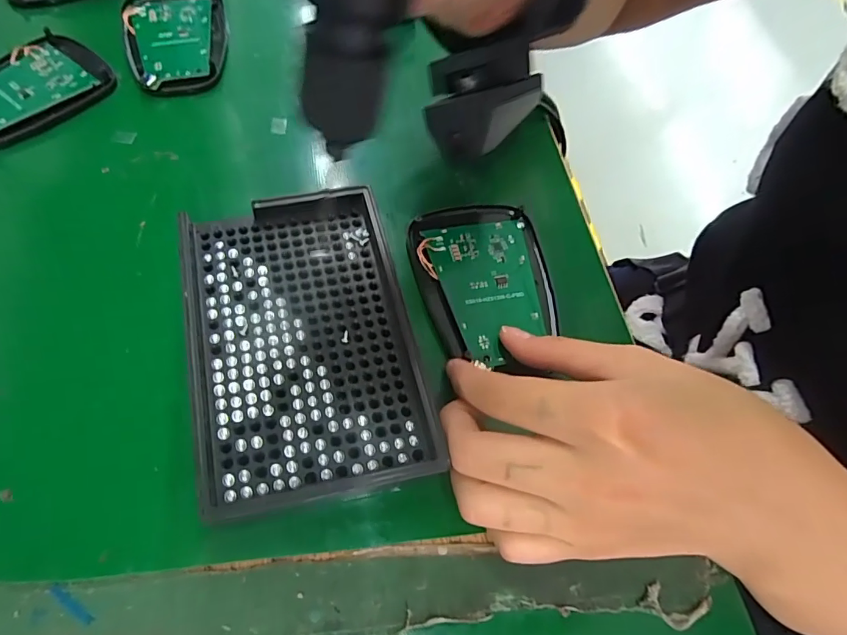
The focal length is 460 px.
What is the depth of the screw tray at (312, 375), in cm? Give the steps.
Endpoints: (272, 200), (326, 499)
Real size ≈ 13.2 cm
Size in the image = √((326 - 272)² + (499 - 200)²) = 304 px
Distance = focal length × real size / size in the image = 460 × 13.2 / 304 = 20.0 cm
